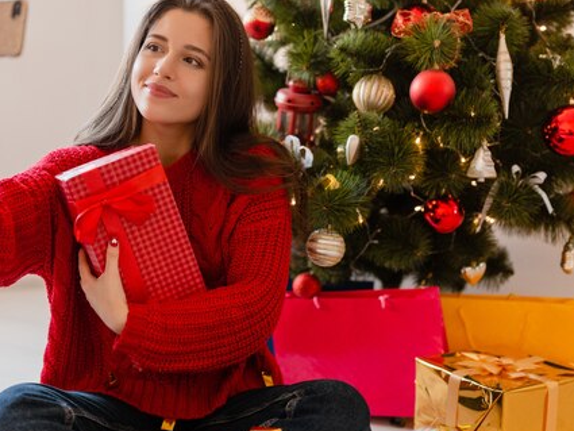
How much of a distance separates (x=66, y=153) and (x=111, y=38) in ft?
5.02

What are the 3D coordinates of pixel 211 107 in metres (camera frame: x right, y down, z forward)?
(-0.11, -0.15, 1.27)

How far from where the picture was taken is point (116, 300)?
1.09 metres

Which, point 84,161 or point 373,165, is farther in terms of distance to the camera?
point 373,165

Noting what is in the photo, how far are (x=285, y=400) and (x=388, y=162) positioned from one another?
0.46 m

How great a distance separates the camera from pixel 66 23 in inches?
101

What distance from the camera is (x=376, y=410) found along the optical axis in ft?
5.14

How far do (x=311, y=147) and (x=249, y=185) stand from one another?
1.25ft

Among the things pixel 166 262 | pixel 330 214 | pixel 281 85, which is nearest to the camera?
pixel 166 262

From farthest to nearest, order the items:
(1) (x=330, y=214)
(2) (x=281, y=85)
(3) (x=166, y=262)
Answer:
(2) (x=281, y=85), (1) (x=330, y=214), (3) (x=166, y=262)

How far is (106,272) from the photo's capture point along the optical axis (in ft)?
3.60

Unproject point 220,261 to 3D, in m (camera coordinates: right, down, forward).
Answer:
(-0.09, 0.06, 1.24)

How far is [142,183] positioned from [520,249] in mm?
1338

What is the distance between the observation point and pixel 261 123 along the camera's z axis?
64.8 inches

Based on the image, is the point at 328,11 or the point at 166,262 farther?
the point at 328,11

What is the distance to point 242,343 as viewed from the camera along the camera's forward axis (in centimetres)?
116

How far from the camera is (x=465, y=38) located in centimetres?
156

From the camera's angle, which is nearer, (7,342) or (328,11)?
(328,11)

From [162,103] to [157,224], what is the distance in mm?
201

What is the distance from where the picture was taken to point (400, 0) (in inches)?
62.8

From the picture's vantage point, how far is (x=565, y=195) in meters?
1.73

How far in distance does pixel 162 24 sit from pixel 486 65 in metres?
0.57

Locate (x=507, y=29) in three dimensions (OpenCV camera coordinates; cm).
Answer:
(36, -31, 150)
